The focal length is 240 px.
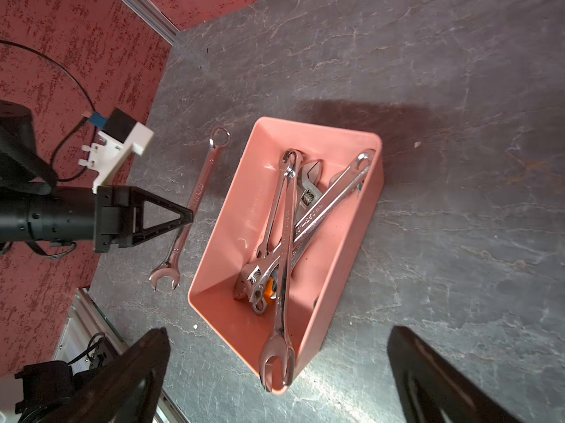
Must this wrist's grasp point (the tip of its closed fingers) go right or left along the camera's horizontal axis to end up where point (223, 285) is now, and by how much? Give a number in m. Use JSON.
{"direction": "left", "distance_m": 0.080}

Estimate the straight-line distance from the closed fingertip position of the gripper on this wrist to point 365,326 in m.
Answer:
0.20

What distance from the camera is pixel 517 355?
0.20m

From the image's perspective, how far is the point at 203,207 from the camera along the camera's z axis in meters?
0.44

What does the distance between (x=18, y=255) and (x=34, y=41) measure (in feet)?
1.45

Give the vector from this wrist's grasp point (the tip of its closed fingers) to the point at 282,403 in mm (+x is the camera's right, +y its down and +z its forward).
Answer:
(2, 168, 196)

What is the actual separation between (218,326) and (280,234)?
13.4cm

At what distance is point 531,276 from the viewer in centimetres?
20.8

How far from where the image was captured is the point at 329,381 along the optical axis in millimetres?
270

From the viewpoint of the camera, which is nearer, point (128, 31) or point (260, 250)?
point (260, 250)

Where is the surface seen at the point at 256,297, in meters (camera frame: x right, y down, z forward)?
(-0.033, 0.100, 0.298)

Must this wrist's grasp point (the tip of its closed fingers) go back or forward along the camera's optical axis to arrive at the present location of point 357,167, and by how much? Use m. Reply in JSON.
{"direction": "forward", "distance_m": 0.144}

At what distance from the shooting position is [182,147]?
524 mm

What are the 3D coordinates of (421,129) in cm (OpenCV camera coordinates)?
(15.8, -8.8, 27.6)

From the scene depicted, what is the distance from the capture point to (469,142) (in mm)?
250

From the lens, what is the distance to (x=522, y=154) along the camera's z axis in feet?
0.74

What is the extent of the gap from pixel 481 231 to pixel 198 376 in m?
0.41

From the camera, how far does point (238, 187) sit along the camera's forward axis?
305mm

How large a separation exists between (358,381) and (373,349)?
0.04 m

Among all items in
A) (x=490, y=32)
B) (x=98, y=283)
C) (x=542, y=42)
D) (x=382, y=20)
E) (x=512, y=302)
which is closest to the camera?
(x=512, y=302)

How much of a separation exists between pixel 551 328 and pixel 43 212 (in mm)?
463

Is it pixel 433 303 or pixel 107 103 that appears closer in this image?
pixel 433 303

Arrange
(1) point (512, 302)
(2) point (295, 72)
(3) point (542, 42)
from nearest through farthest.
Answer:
1. (1) point (512, 302)
2. (3) point (542, 42)
3. (2) point (295, 72)

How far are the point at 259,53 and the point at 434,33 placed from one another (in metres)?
0.30

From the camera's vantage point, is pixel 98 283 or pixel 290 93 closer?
pixel 290 93

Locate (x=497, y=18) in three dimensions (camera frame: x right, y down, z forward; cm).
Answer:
(23.2, -19.5, 26.1)

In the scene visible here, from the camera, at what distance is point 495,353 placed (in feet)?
0.69
